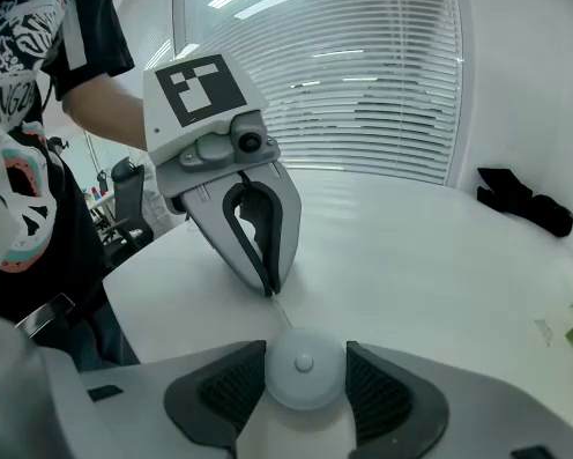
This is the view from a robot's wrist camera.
- How far do you reckon the thin tape near (283, 313) is from the round white tape measure near (305, 376) in m?
- 0.057 m
- In this picture, how far from the camera is the desk near (419, 272) in m?
- 0.142 m
- i need the depth for point (198, 247)
(Unit: m)
- 0.240 m
- Please verify whether the lens is less than 0.2 m from the thin tape near (283, 313).
- Yes
- distance camera the round white tape measure near (305, 376)
(Unit: m)
- 0.074 m
- How far back from the lens is point (430, 243) in m?
- 0.179 m
- With point (297, 357) as zero, what's the depth of point (329, 212) in m?
- 0.200 m
